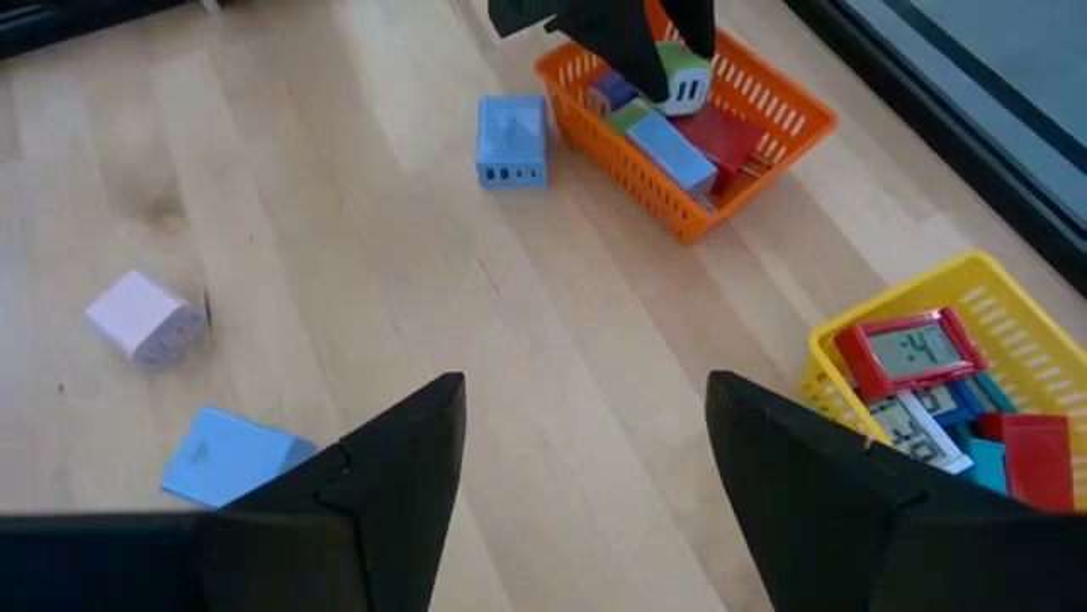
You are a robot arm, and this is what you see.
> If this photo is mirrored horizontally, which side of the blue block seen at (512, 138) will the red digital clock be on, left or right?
left
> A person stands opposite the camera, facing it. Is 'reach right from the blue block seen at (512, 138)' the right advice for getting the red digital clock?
no
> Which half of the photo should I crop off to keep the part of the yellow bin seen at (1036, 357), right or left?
left
